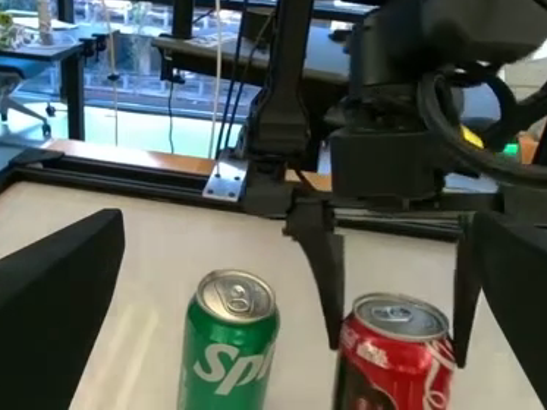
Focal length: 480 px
<question>the depth at the red can @ (396, 368)?
[A] 5 inches [B] 10 inches</question>
<answer>B</answer>
<question>up/down in my cam frame to face the red can @ (396, 368)
[A] up [B] down</question>
<answer>B</answer>
<question>Starting from the current fingertip position, how should the arm move in the gripper frame to reach the green can @ (232, 317)?
[A] left 1 inch, then down 6 inches, then forward 6 inches [B] left 1 inch, then up 6 inches, then forward 6 inches</question>
<answer>A</answer>
<question>Side offset from my fingertips to the red can @ (396, 368)?
[A] right 3 inches [B] left 3 inches</question>
<answer>A</answer>
